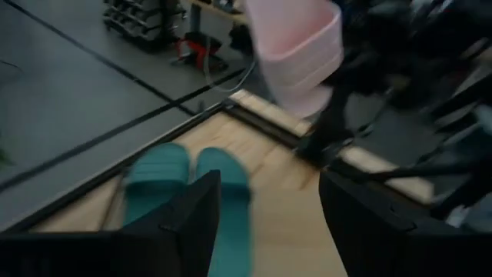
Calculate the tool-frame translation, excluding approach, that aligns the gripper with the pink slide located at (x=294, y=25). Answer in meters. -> right by 0.04 m, up by 0.08 m
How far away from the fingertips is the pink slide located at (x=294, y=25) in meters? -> ~0.25 m
